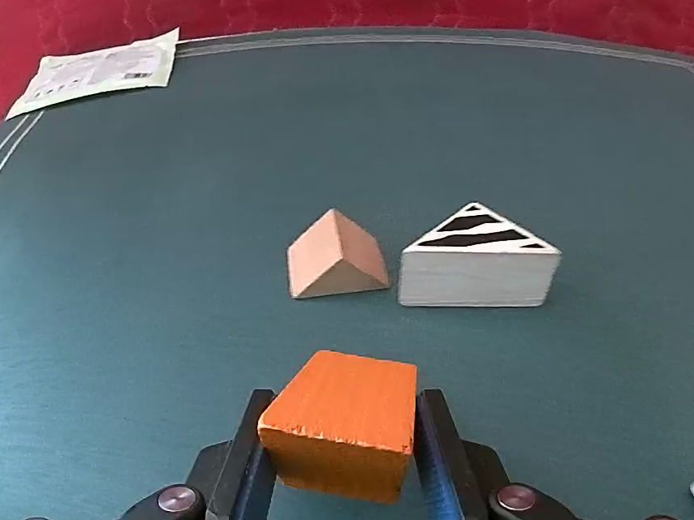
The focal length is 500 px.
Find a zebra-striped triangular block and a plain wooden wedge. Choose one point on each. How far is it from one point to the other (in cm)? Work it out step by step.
Zebra-striped triangular block: at (474, 260), depth ≈ 17.4 cm
Plain wooden wedge: at (338, 255), depth ≈ 18.5 cm
Gap across the image ≈ 4.8 cm
Depth gap = 18.5 - 17.4 = 1.1 cm
Straight-line distance = sqrt(gap across the image^2 + depth gap^2) = sqrt(4.8^2 + 1.1^2) = 4.9 cm
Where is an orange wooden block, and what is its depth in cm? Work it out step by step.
Position in the image: (344, 420)
Edges: (262, 411), (414, 437)
Span in the image = sqrt((414 - 262)^2 + (437 - 411)^2) = 154 px
True span ≈ 3.1 cm
Depth = focal length * true span / span in the image = 500 * 3.1 / 154 = 10.1 cm
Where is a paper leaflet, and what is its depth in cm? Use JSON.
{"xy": [98, 77], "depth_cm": 35.2}
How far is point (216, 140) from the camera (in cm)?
28.5
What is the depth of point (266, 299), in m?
0.197
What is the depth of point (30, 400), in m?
0.159
